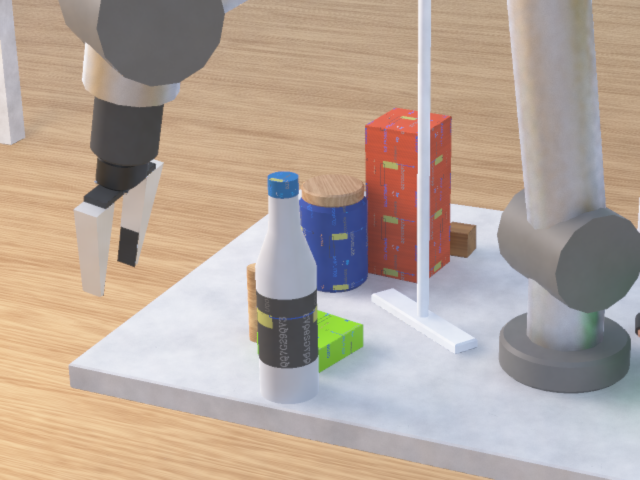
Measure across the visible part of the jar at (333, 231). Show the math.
Real size ≈ 13.7 cm
Endpoints: (331, 174), (336, 292)
Size in pixels = √((336 − 331)² + (292 − 174)²) = 118 px
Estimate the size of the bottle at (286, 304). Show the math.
Real size ≈ 23.6 cm
Endpoints: (282, 171), (290, 403)
Size in pixels = √((290 − 282)² + (403 − 171)²) = 232 px
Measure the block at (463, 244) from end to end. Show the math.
Real size ≈ 4.2 cm
Endpoints: (463, 223), (463, 257)
Size in pixels = 257 − 223 = 34 px
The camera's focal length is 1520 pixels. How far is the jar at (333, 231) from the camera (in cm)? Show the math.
Distance from the camera = focal length × real size ÷ size in pixels = 1520 × 13.7 ÷ 118 = 176.5 cm
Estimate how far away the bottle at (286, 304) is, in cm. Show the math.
Distance from the camera = focal length × real size ÷ size in pixels = 1520 × 23.6 ÷ 232 = 154.6 cm
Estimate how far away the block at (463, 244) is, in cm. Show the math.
Distance from the camera = focal length × real size ÷ size in pixels = 1520 × 4.2 ÷ 34 = 187.8 cm
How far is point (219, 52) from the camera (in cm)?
512.5
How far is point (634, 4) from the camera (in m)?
5.62
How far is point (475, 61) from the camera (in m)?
4.96
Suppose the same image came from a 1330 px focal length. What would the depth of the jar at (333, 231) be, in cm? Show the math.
Distance from the camera = focal length × real size ÷ size in pixels = 1330 × 13.7 ÷ 118 = 154.4 cm
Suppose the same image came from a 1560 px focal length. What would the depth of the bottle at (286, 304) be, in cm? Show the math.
Distance from the camera = focal length × real size ÷ size in pixels = 1560 × 23.6 ÷ 232 = 158.7 cm
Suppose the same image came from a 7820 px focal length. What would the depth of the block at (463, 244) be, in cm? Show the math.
Distance from the camera = focal length × real size ÷ size in pixels = 7820 × 4.2 ÷ 34 = 966.0 cm
